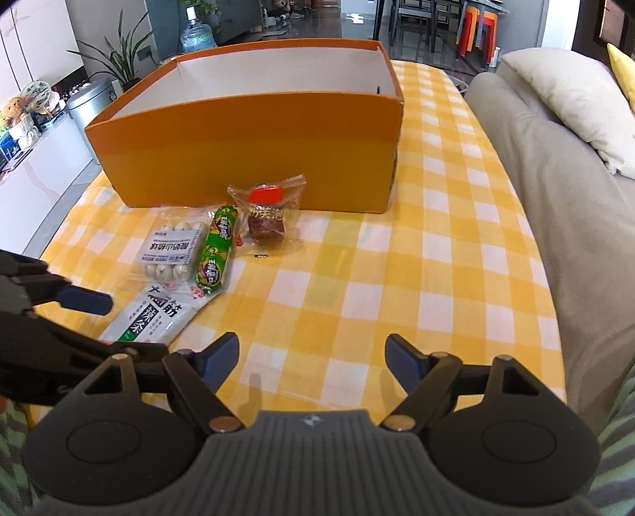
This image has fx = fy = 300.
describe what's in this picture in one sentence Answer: A black gripper with blue tips is in front of a yellow-and-white checked table holding a few packaged food items and an open orange box, with a sofa to the right.
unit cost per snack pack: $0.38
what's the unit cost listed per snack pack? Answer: The listed unit cost is $0.38 per snack pack.
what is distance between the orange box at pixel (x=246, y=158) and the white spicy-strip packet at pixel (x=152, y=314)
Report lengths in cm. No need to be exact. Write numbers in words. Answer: Fourteen centimetres.
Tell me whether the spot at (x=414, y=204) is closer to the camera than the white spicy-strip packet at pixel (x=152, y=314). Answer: No.
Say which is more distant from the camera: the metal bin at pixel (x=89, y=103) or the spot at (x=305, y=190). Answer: The metal bin at pixel (x=89, y=103).
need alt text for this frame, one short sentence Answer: Gripper jaws facing packaged snacks and an open orange box on a checked tablecloth.
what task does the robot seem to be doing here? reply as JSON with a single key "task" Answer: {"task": "likely picking up packaged snacks and putting them in the open box"}
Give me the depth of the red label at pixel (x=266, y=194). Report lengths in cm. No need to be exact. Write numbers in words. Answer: Twenty-three centimetres.
